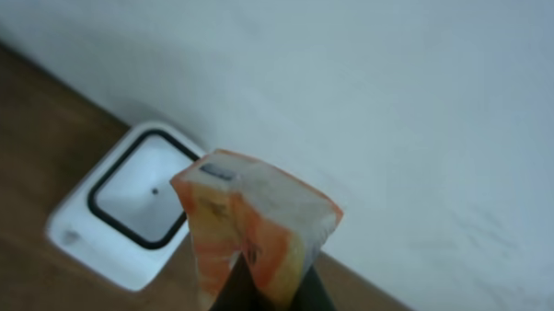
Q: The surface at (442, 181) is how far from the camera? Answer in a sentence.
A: The depth at the surface at (442, 181) is 9.7 inches.
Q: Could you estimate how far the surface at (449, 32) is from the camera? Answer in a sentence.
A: Looking through the camera, the surface at (449, 32) is about 6.4 inches away.
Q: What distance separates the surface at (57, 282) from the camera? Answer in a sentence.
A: In this image, the depth of the surface at (57, 282) is roughly 9.6 inches.
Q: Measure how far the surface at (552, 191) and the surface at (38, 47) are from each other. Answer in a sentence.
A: Measured point to point, the surface at (552, 191) and the surface at (38, 47) are 18.3 inches apart.
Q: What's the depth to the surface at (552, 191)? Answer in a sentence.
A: The z-distance from the camera to the surface at (552, 191) is 8.5 inches.
